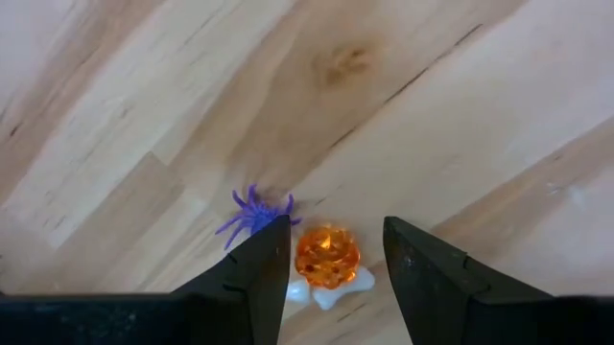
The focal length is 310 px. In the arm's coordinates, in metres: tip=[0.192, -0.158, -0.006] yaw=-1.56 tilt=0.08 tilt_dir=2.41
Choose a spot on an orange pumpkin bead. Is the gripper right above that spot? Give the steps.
Orange pumpkin bead: pixel (327, 259)
Spot straight below the gripper: (337, 219)
Offset right in the image ~ -0.003 m
Offset up in the image ~ -0.012 m
Image right, in the arm's axes = (cos(yaw), sin(yaw)) = (cos(-1.56), sin(-1.56)) = (0.011, -1.000)
Image up, in the arm's axes = (-sin(yaw), cos(yaw)) = (1.000, 0.011)
Move = offset right * image right + offset up * image up = -0.003 * (0.011, -1.000) + (-0.012) * (1.000, 0.011) = (-0.012, 0.003) m
New position = tip + move = (0.192, -0.158) + (-0.012, 0.003) = (0.180, -0.155) m
Distance to move = sqrt((-0.012)**2 + 0.003**2) = 0.012 m
Lined up (within 0.02 m)? 0.012 < 0.02, so yes
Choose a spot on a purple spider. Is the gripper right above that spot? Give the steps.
Purple spider: pixel (256, 215)
Spot straight below the gripper: (337, 219)
Offset right in the image ~ -0.030 m
Offset up in the image ~ 0.001 m
Image right, in the arm's axes = (cos(yaw), sin(yaw)) = (cos(-1.56), sin(-1.56)) = (0.011, -1.000)
Image up, in the arm's axes = (-sin(yaw), cos(yaw)) = (1.000, 0.011)
Move = offset right * image right + offset up * image up = -0.030 * (0.011, -1.000) + 0.001 * (1.000, 0.011) = (0.001, 0.030) m
New position = tip + move = (0.192, -0.158) + (0.001, 0.030) = (0.193, -0.128) m
Distance to move = sqrt(0.001**2 + 0.030**2) = 0.030 m
Lined up (within 0.02 m)? 0.030 >= 0.02, so no
